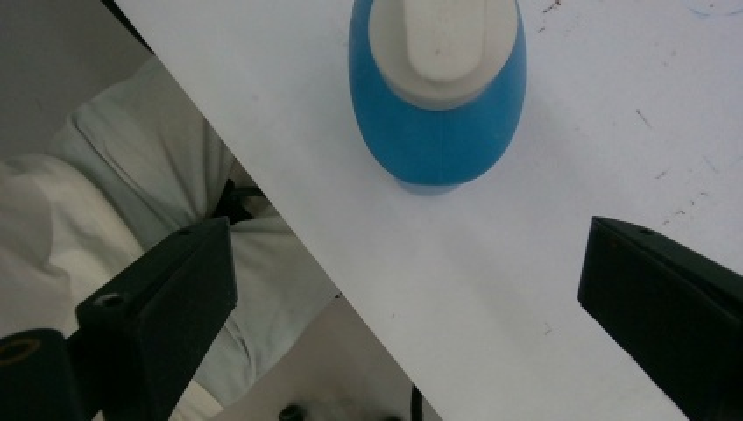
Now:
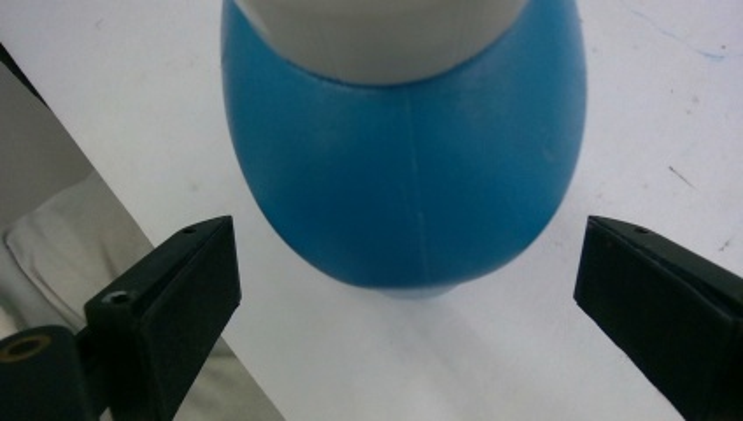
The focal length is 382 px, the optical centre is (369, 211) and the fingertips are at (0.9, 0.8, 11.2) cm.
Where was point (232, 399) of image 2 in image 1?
[275, 263]
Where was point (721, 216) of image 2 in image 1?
[665, 152]
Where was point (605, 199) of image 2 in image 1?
[580, 132]
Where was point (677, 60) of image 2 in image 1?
[668, 15]
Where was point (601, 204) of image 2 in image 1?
[577, 136]
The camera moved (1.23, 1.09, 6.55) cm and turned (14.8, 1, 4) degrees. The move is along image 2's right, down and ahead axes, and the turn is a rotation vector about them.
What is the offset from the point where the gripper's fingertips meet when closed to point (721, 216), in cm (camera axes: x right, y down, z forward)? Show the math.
Match in image 1: (665, 152)
Lens distortion: small
Without the rotation = (665, 152) rotated by (-14.8, -1, -4) degrees = (649, 232)
Parallax in x = 649 - 721 = -72 px
Pixels from centre = 649 - 369 = 280 px
Depth = (focal length * move right - pixels from centre * move ahead) / parallax = (382 * 1.23 - 280 * 6.55) / (-72) = (469.86 - 1834) / (-72) = -1364.14 / (-72) = 18.9 cm
Right of the camera ≈ 17.6 cm
Down from the camera ≈ 0.3 cm
Offset = (right, down, depth) - fingertips = (17.6, 0.3, 18.9) - (0.9, 0.8, 11.2) = (16.7, -0.5, 7.7) cm
Between the fingers? no
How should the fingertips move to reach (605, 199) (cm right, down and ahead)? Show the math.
Match in image 1: (580, 132)
Lens distortion: small
Without the rotation = (580, 132) rotated by (-14.8, -1, -4) degrees = (564, 218)
Parallax in x = 564 - 605 = -41 px
Pixels from centre = 564 - 369 = 195 px
Depth = (focal length * move right - pixels from centre * move ahead) / parallax = (382 * 1.23 - 195 * 6.55) / (-41) = (469.86 - 1277.25) / (-41) = -807.39 / (-41) = 19.7 cm
Right of the camera = (x - centre x) * depth / focal length = (605 - 369) * 19.7 / 382 = 12.2 cm
Down from the camera = (y - centre y) * depth / focal length = (199 - 211) * 19.7 / 382 = -0.6 cm
Offset = (right, down, depth) - fingertips = (12.2, -0.6, 19.7) - (0.9, 0.8, 11.2) = (11.3, -1.4, 8.5) cm
Between the fingers? no
